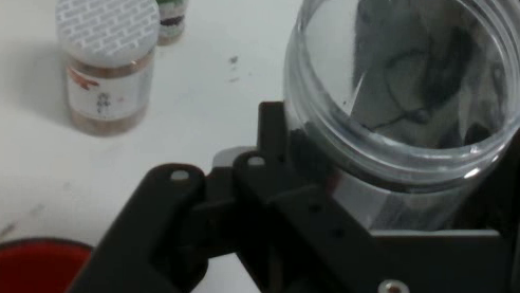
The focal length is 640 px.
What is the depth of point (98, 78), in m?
0.414
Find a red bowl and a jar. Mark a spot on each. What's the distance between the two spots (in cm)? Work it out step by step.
Red bowl: pixel (22, 276), depth ≈ 38.9 cm
Jar: pixel (107, 13), depth ≈ 40.7 cm
Difference across the image ≈ 16.7 cm
Depth difference = 40.7 − 38.9 = 1.8 cm
Total distance = √(difference across the image² + depth difference²) = √(16.7² + 1.8²) = 16.8 cm
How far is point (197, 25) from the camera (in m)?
0.561
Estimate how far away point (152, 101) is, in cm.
51.2
